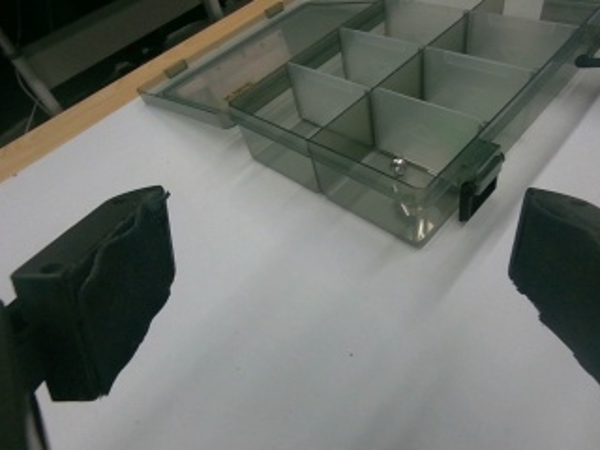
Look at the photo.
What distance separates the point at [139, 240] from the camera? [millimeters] 85 millimeters
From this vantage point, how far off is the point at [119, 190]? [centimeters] 27.1 centimeters
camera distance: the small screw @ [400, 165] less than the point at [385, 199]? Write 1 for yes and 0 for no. 0
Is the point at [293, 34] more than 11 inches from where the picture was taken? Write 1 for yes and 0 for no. 1
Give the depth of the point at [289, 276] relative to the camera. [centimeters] 19.7 centimeters
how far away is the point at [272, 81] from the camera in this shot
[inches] 9.6 inches
